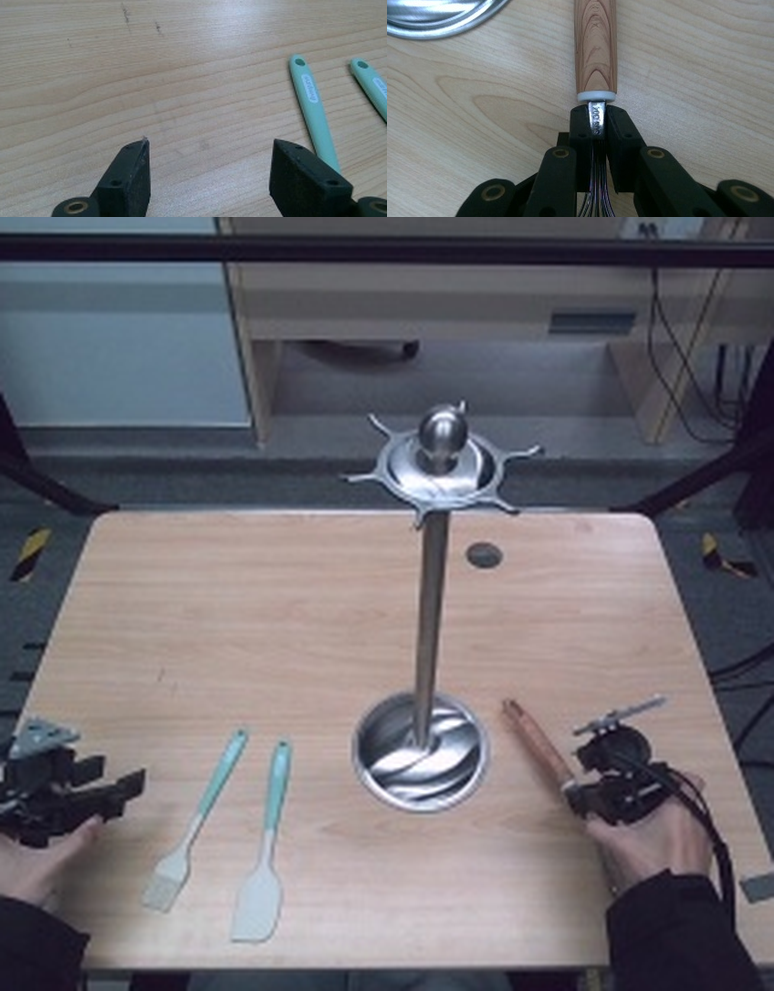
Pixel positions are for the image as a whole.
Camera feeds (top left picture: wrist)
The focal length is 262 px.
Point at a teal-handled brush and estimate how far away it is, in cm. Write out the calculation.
Position in the image: (311, 103)
Edge pixels: (303, 118), (324, 111)
Apparent size = √((324 − 303)² + (118 − 111)²) = 22 px
Actual size ≈ 1.4 cm
Depth = focal length × actual size / apparent size = 262 × 1.4 / 22 = 16.7 cm
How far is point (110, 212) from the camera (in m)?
0.071
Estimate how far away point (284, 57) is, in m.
0.194
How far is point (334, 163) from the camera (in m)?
0.152
